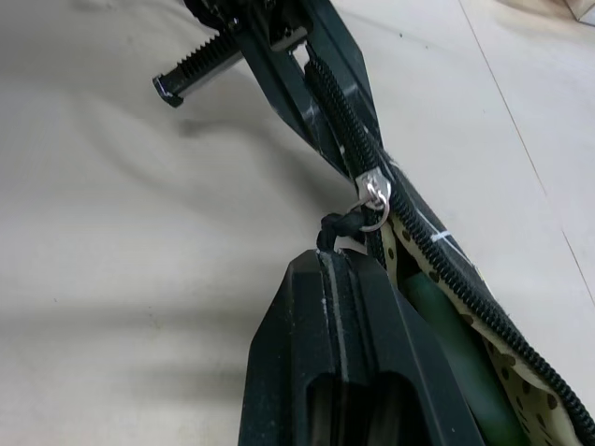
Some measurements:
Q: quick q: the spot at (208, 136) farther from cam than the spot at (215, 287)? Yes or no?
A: yes
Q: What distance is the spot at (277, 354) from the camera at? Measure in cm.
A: 6.2 cm
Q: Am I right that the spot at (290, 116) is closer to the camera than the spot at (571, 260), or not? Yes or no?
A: yes
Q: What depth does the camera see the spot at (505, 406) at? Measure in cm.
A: 10.0 cm
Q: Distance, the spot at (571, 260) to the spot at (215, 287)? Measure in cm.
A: 24.4 cm
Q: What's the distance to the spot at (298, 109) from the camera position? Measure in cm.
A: 13.7 cm
